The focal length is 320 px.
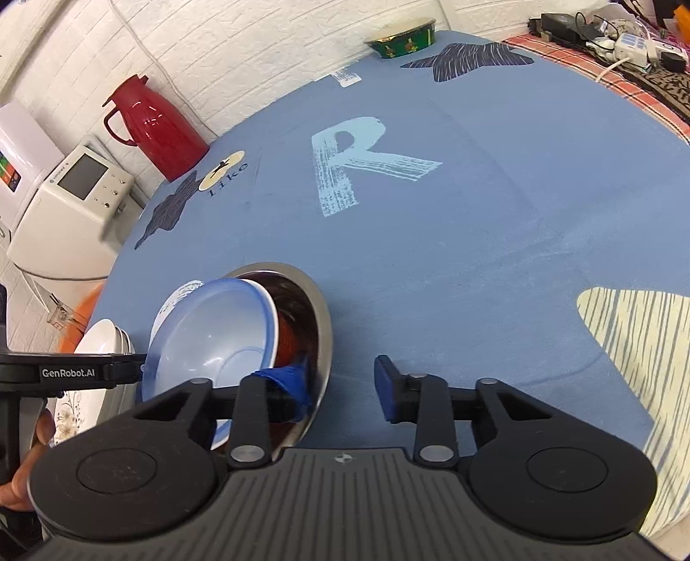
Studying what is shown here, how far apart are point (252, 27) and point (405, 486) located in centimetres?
84.5

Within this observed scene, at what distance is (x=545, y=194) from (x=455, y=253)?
8.6cm

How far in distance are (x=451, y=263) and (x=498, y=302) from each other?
43 mm

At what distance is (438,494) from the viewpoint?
0.148 ft

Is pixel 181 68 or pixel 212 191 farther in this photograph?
pixel 181 68

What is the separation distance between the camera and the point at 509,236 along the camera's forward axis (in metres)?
0.191

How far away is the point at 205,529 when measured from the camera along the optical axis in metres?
0.035

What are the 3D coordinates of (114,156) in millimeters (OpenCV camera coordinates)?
(-684, -371, 722)

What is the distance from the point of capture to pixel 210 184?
0.520m

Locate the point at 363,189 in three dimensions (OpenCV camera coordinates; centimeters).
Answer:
(1.7, -8.5, 29.0)

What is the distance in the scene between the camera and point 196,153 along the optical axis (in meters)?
0.689

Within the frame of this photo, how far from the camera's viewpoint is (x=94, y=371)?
12.5 cm

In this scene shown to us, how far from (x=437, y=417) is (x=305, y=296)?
0.099 m

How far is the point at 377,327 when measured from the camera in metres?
0.199

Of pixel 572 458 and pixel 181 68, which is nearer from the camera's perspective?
pixel 572 458

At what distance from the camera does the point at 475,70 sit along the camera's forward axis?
357 mm

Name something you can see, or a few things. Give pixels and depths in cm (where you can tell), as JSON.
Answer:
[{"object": "steel bowl", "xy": [321, 311]}, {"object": "light blue bowl", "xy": [211, 340], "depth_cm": 18.5}, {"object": "red thermos", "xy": [155, 129], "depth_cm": 61.0}, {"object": "white appliance", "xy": [64, 202]}, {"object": "red-brown bowl", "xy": [289, 345]}, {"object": "green patterned bowl", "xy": [400, 39], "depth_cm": 49.3}]
